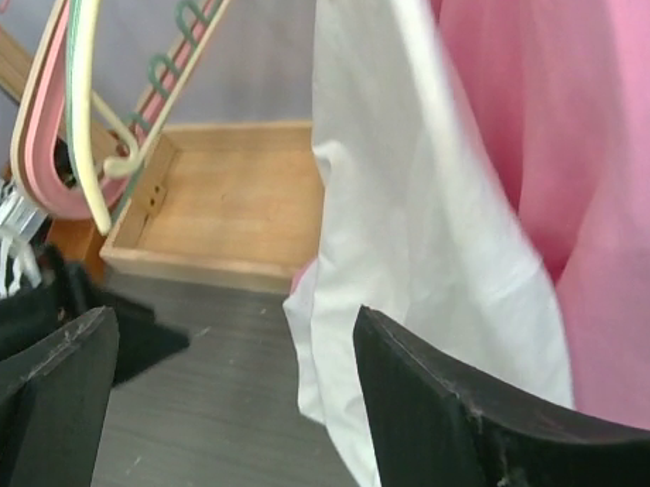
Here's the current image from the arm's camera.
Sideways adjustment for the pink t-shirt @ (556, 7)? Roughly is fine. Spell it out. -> right by thirteen centimetres
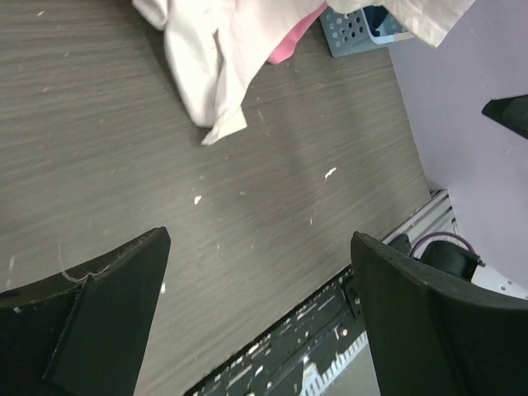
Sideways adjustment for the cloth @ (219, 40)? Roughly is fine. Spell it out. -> left by five centimetres
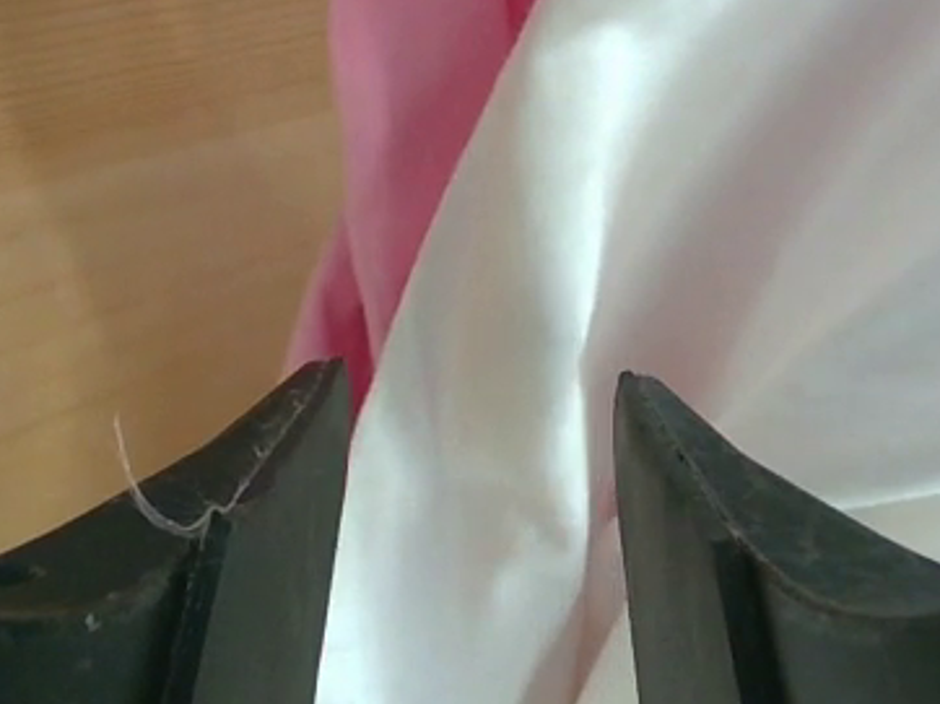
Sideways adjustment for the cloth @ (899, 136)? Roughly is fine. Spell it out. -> right by six centimetres
